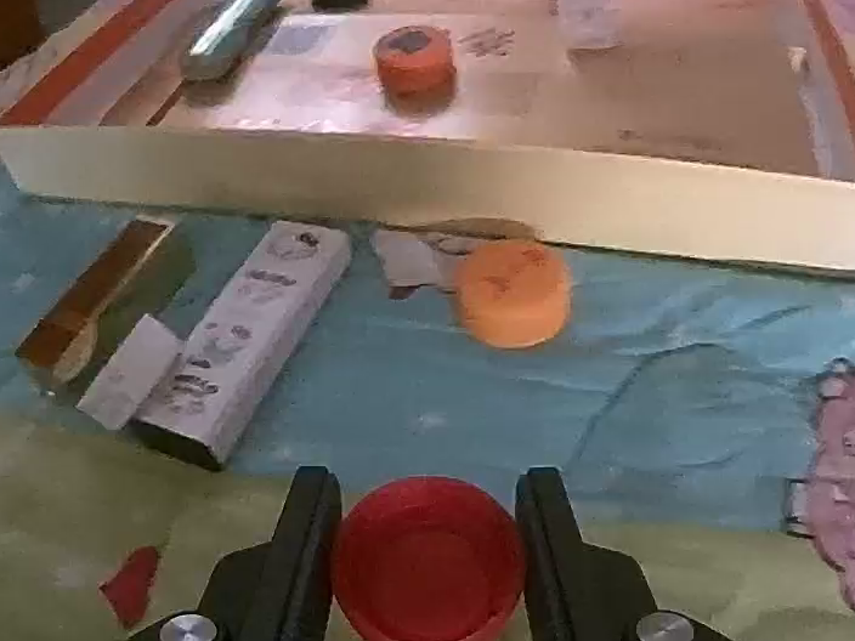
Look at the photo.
The picture puts the red bottle cap at 430,567 at a depth of 11 cm.
The true width of the orange disc at 510,288 is 3 cm.
The real-world distance between the orange disc at 510,288 and the red bottle cap at 430,567 is approximately 9 cm.
